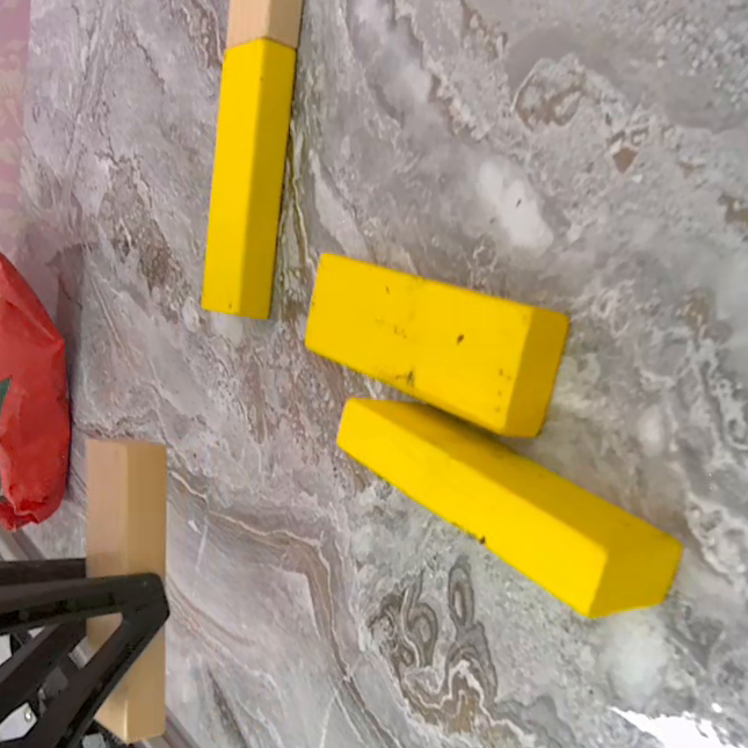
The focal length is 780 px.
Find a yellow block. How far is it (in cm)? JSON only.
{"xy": [593, 554], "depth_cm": 15.7}
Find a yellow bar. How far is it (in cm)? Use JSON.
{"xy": [469, 351], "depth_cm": 20.1}
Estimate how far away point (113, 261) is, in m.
0.421
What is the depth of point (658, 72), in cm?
17.5
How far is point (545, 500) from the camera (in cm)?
17.4
